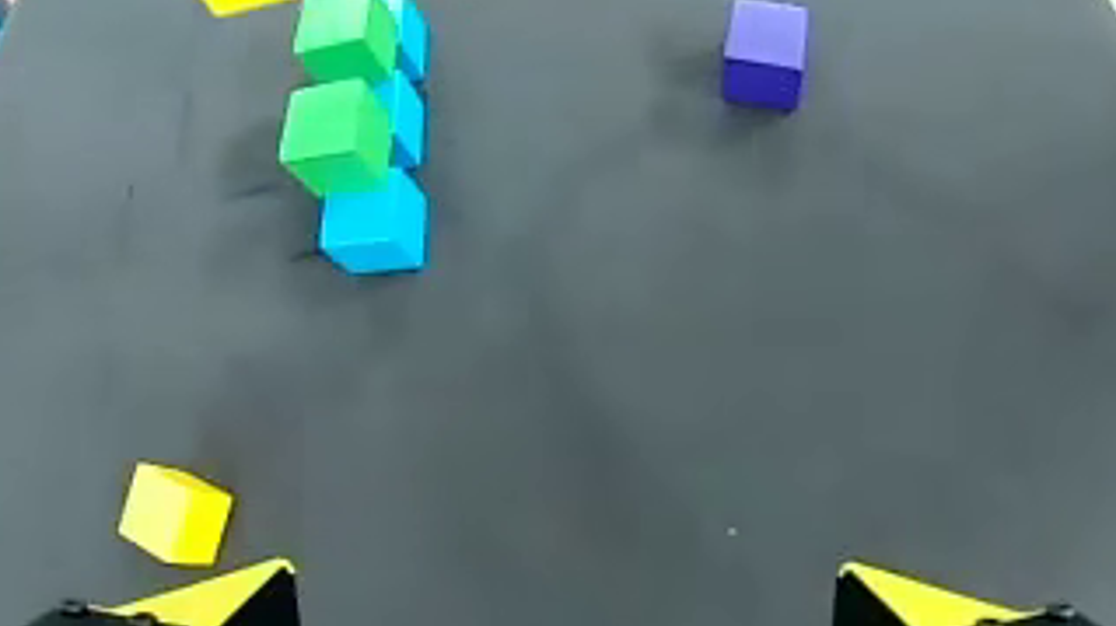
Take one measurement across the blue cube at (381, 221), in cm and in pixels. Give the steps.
Real span ≈ 4.2 cm
Opposite edges: (318, 227), (429, 217)
Apparent span = √((429 - 318)² + (227 - 217)²) = 111 px
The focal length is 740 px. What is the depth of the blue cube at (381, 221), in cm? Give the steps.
Depth = focal length × real span / apparent span = 740 × 4.2 / 111 = 28.0 cm
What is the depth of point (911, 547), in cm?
22.0
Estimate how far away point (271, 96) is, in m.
0.324
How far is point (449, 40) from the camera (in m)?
0.313
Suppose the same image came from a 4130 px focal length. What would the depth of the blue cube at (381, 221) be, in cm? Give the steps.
Depth = focal length × real span / apparent span = 4130 × 4.2 / 111 = 156.3 cm
